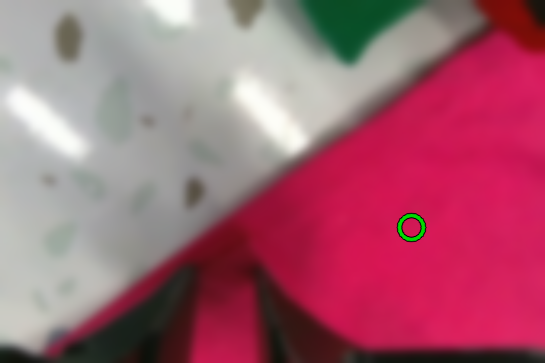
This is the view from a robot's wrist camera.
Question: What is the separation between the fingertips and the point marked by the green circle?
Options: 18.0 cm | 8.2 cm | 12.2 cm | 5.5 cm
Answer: 8.2 cm

